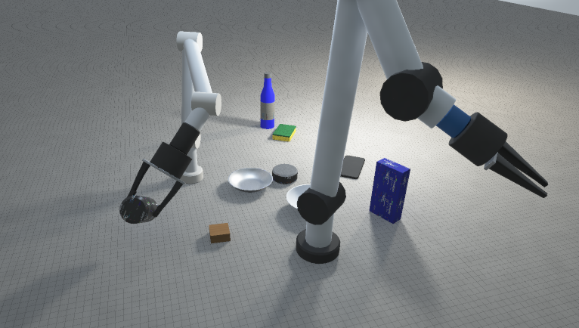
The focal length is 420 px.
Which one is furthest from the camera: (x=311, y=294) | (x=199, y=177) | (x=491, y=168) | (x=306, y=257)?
(x=199, y=177)

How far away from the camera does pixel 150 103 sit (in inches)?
78.48

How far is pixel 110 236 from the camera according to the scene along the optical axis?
1128mm

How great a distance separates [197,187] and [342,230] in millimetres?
486

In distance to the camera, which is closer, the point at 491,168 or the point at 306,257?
the point at 491,168

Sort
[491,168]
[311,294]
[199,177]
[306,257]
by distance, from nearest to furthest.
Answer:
1. [491,168]
2. [311,294]
3. [306,257]
4. [199,177]

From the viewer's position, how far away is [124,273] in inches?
39.72

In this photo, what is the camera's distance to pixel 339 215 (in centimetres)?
124.9

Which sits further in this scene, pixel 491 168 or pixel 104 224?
pixel 104 224

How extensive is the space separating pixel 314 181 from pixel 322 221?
97 mm

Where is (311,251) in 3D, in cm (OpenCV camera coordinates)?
(5.3, 21.6, 105.1)

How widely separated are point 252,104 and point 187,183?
29.97 inches

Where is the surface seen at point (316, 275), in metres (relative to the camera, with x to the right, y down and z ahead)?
(0.065, 0.270, 1.026)

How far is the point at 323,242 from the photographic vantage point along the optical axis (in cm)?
105.9

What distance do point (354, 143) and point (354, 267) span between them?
71.9 cm

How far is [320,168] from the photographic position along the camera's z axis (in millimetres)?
958

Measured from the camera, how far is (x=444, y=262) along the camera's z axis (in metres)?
1.085

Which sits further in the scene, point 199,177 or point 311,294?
point 199,177

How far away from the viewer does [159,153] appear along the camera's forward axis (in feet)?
3.337

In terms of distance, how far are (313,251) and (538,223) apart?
2.307 feet

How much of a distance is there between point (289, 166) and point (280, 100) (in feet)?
2.413

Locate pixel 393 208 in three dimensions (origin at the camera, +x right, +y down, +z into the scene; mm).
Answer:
(294, 125, 1202)

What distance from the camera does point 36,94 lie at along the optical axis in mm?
2057
